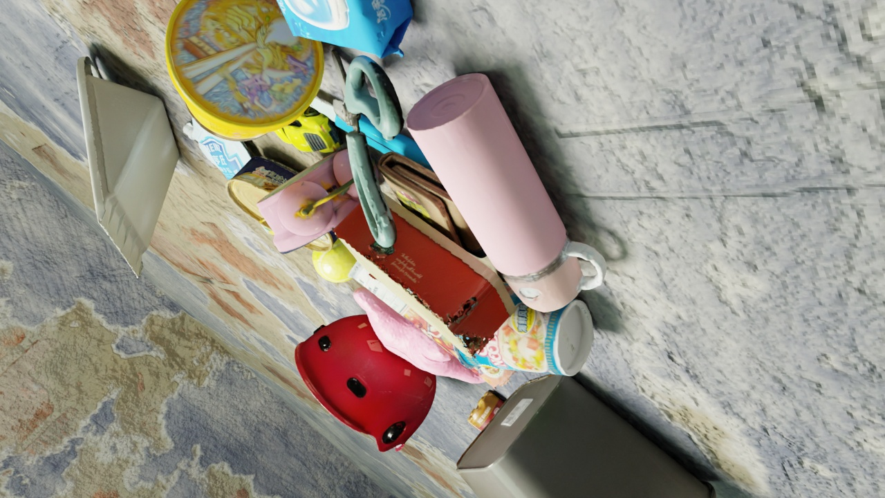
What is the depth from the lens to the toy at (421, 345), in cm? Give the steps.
Edge pixels: (355, 290), (477, 383)
True size parallel to the image plane ≈ 20.5 cm
Apparent size = √((477 - 355)² + (383 - 290)²) = 153 px
Focal length ≈ 630 px
Distance from the camera = focal length · true size / apparent size = 630 · 20.5 / 153 = 84.4 cm
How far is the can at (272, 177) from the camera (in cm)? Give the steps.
Edge pixels: (242, 167), (332, 245)
True size parallel to the image plane ≈ 14.4 cm
Apparent size = √((332 - 242)² + (245 - 167)²) = 119 px
Distance from the camera = focal length · true size / apparent size = 630 · 14.4 / 119 = 76.2 cm
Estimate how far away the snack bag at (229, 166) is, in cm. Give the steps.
Edge pixels: (183, 125), (271, 233)
True size parallel to the image plane ≈ 18.3 cm
Apparent size = √((271 - 183)² + (233 - 125)²) = 139 px
Distance from the camera = focal length · true size / apparent size = 630 · 18.3 / 139 = 82.9 cm
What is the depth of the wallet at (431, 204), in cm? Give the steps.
Edge pixels: (380, 157), (485, 256)
True size parallel to the image plane ≈ 12.9 cm
Apparent size = √((485 - 380)² + (256 - 157)²) = 144 px
Distance from the camera = focal length · true size / apparent size = 630 · 12.9 / 144 = 56.4 cm
